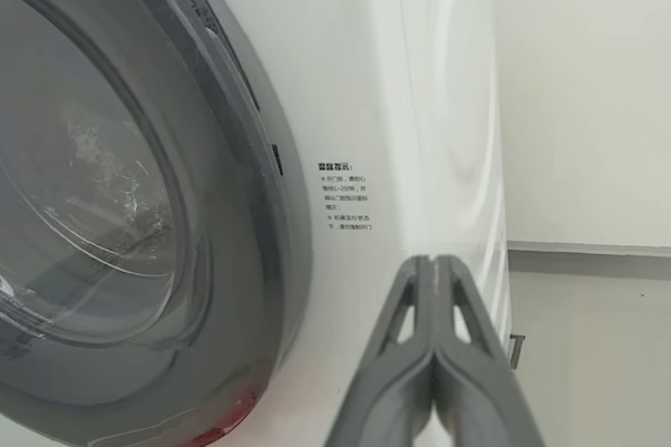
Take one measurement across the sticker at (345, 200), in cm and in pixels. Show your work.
True span ≈ 4.2 cm
Edges: (340, 161), (349, 231)
Span in pixels = √((349 - 340)² + (231 - 161)²) = 71 px
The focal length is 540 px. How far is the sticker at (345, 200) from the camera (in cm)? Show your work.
Depth = focal length × true span / span in pixels = 540 × 4.2 / 71 = 31.9 cm
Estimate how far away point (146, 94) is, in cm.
29.1
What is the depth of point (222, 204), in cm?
31.3
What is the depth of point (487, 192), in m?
0.60
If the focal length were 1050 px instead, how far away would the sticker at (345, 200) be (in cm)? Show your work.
Depth = focal length × true span / span in pixels = 1050 × 4.2 / 71 = 62.1 cm
